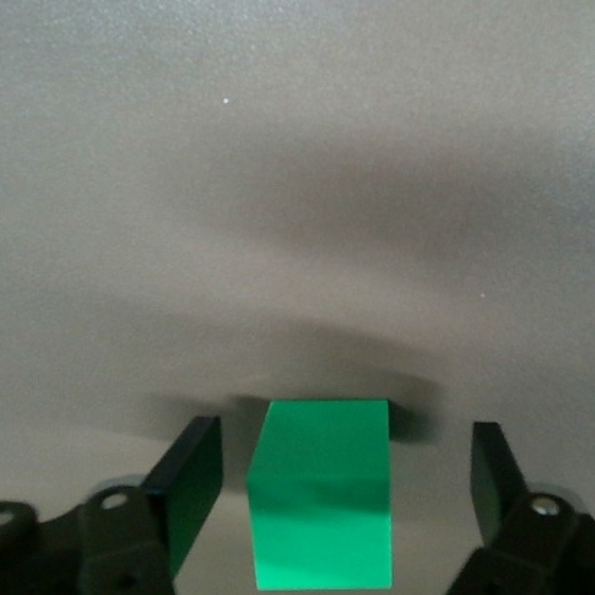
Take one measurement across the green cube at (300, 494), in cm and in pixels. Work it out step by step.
Actual size: about 3.2 cm
Endpoints: (249, 496), (390, 493)
Apparent size = sqrt((390 - 249)^2 + (496 - 493)^2) = 141 px
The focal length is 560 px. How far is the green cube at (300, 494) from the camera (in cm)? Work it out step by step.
Distance = focal length * actual size / apparent size = 560 * 3.2 / 141 = 12.7 cm
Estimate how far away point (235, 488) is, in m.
0.163
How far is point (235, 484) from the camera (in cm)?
16.2
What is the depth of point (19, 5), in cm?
12.8
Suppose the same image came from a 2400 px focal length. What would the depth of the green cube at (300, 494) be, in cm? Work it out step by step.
Distance = focal length * actual size / apparent size = 2400 * 3.2 / 141 = 54.5 cm
